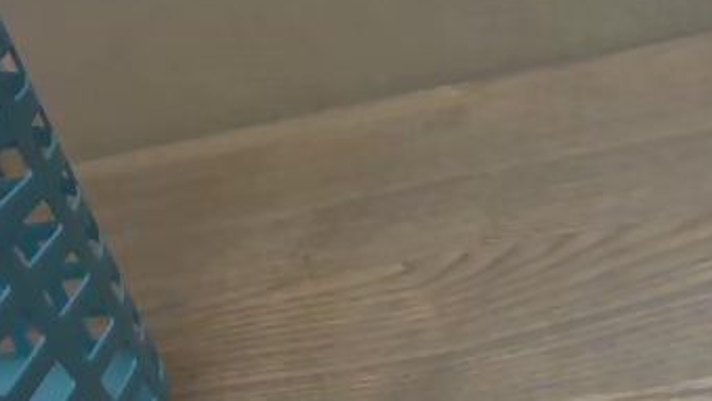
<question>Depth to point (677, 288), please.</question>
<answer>Maybe 32.1 cm.</answer>
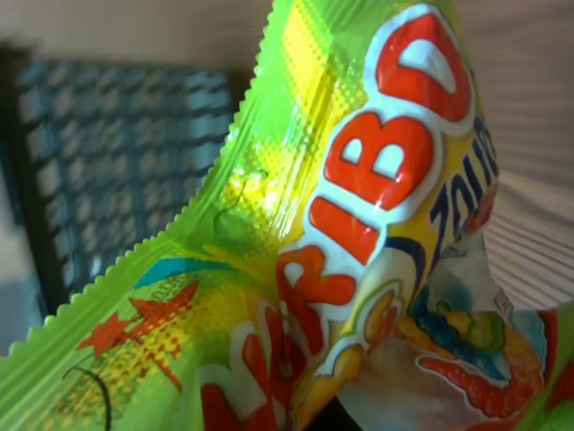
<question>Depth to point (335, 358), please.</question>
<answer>Maybe 7.1 cm.</answer>
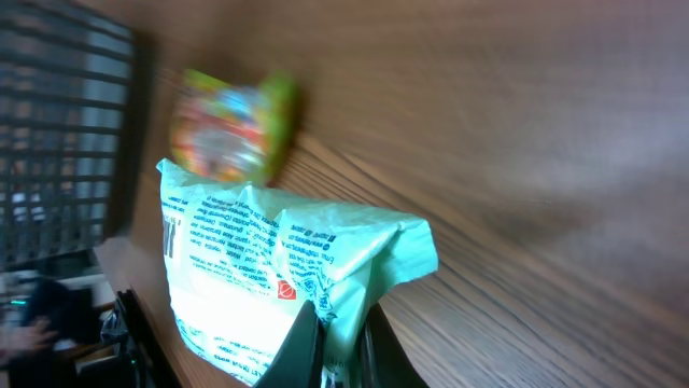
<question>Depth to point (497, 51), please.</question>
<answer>Maybe 19.0 cm.</answer>
